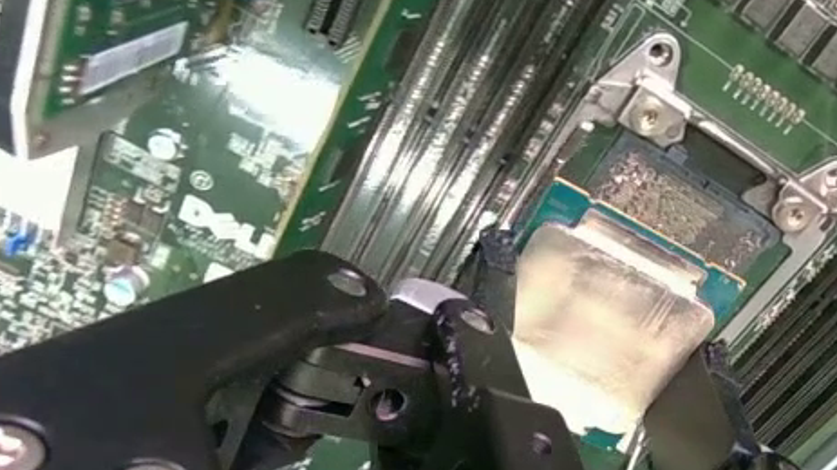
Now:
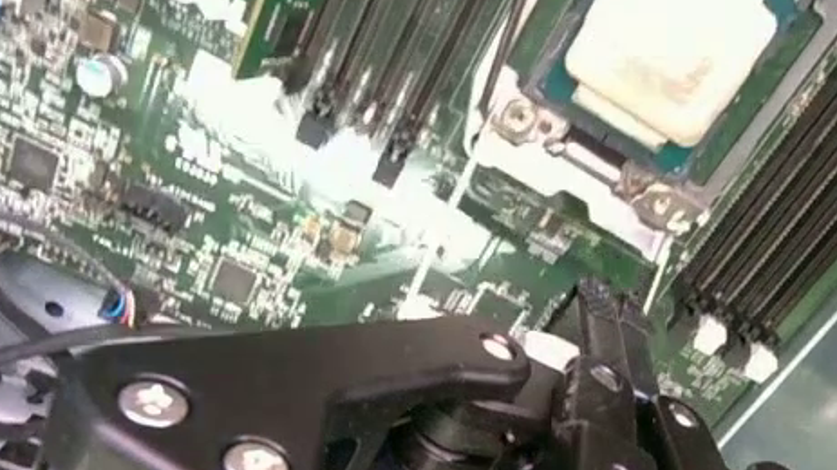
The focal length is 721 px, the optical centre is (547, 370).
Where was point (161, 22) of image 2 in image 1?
[178, 241]
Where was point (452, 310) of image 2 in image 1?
out of view
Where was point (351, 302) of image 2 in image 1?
[351, 458]
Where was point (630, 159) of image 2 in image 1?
hidden
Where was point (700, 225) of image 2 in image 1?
hidden
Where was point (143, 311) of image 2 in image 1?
hidden
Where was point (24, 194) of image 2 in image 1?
hidden
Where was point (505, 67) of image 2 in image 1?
hidden
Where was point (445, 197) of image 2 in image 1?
hidden
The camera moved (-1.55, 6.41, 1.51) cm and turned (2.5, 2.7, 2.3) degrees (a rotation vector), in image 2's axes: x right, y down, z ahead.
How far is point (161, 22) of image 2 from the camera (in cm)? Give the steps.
In image 1: (178, 241)
Lens distortion: small
Without the rotation = (178, 241) rotated by (-2.5, -2.7, -2.3) degrees = (132, 286)
Shift in y = 286 - 22 = 264 px
Pixels from centre = 286 - 370 = -84 px
Depth = (focal length * move down - pixels from centre * move ahead) / shift = (721 * 6.41 - (-84) * 1.51) / 264 = (4621.61 - (-126.84)) / 264 = 4748.45 / 264 = 18.0 cm
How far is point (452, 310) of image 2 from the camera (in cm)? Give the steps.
In image 1: out of view, so can't triangulate
Estimated depth ≈ 22.5 cm
